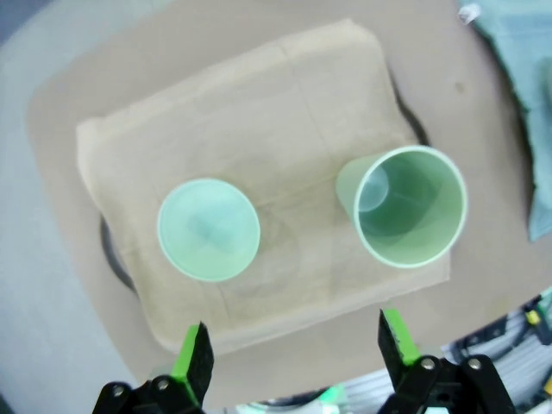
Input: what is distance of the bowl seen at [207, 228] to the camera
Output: Approx. 37.0 centimetres.
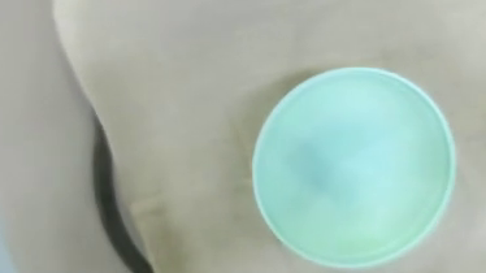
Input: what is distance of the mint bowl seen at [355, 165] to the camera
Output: Approx. 29.6 centimetres.
